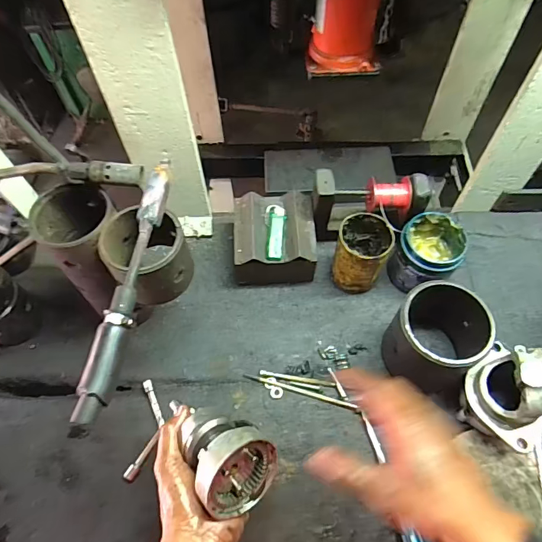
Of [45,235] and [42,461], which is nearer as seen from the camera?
[45,235]

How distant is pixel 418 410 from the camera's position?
1.162 ft

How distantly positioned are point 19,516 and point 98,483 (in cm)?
10.2

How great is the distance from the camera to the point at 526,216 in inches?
28.88

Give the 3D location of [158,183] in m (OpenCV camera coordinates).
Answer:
(-0.122, -0.095, 0.462)

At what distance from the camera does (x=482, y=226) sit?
28.99 inches

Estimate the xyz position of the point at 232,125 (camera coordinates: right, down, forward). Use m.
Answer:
(-0.184, -0.690, 2.026)

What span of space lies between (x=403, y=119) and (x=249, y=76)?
0.84 m

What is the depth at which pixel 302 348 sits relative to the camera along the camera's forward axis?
2.063 ft

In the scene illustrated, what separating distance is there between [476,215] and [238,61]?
1807 millimetres

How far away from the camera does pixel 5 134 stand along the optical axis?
1.96m

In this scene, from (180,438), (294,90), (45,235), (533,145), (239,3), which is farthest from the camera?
(294,90)

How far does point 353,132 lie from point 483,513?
7.267ft

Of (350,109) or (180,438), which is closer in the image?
(180,438)

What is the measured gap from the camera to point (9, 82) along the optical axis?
1.80 m

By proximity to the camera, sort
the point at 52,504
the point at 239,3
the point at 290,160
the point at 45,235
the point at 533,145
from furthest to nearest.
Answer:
the point at 239,3
the point at 290,160
the point at 533,145
the point at 52,504
the point at 45,235

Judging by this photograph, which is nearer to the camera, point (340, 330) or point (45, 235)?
point (45, 235)

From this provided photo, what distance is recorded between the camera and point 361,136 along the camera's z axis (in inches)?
90.79

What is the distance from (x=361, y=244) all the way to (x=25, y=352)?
538 mm

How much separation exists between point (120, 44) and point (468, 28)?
0.71 meters

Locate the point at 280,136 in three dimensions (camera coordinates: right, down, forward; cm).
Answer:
(4.3, -62.8, 198.8)

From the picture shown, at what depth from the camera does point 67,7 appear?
55.5cm

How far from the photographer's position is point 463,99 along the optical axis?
1037mm
